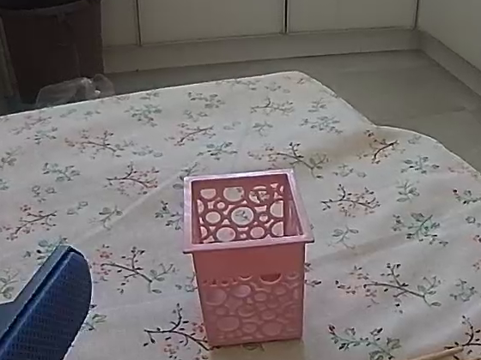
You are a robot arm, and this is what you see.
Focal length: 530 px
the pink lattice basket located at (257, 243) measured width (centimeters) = 6.7
